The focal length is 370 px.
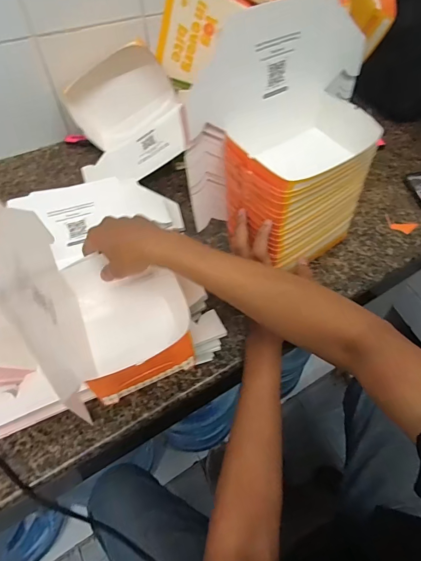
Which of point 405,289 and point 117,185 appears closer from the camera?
point 117,185

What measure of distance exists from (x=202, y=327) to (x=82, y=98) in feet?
1.648

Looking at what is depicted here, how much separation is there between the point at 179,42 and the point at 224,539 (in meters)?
0.832

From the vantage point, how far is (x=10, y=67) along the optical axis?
67.8 cm

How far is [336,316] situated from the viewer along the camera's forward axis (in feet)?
1.150

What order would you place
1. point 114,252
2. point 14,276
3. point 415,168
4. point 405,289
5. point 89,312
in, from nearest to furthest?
point 14,276 < point 114,252 < point 89,312 < point 415,168 < point 405,289

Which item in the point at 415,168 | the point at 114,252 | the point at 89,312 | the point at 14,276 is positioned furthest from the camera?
the point at 415,168

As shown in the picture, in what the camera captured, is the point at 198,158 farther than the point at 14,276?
Yes

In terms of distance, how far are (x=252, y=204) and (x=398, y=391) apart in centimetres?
27.7

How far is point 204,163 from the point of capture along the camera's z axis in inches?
19.09

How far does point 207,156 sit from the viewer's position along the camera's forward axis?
0.479m

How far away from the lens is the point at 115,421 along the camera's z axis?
488mm

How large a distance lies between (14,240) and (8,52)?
451mm

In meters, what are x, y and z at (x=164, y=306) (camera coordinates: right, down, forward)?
(-0.067, 0.039, 0.582)

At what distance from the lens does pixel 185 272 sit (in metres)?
0.431

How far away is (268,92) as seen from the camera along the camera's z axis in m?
0.465

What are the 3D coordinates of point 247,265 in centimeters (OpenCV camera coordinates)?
(4.3, -1.7, 40.3)

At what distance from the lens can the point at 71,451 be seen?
470mm

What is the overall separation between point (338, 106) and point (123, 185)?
0.361 meters

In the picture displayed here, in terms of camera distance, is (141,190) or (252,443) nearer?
(252,443)

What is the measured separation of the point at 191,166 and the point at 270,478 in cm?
37.9

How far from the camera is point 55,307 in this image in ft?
1.428

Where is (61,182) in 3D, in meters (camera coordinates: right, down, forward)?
(-0.277, -0.186, 0.728)
